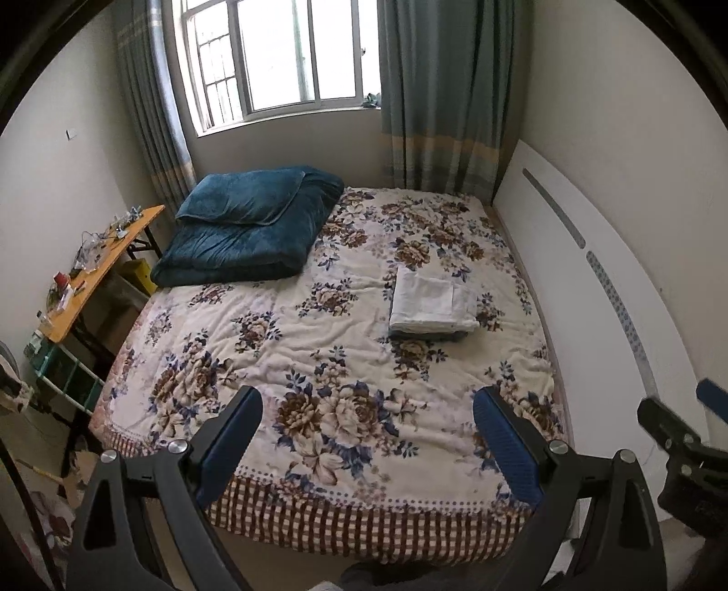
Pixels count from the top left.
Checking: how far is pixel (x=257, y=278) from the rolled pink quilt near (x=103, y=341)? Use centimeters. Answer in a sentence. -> I can't answer that: there isn't a rolled pink quilt in the photo.
Give me the depth of the folded dark teal quilt. Use centimeters. Tell me briefly. -> Roughly 111.2 cm.
Do you see a flowered bed anywhere? -> Yep.
Point to a white folded garment, then give the depth in centimeters. -> (x=430, y=303), 83.9 cm
Which is nearest the camera out of pixel (x=499, y=226) and pixel (x=426, y=385)? Answer in a sentence. -> Pixel (x=426, y=385) is closest.
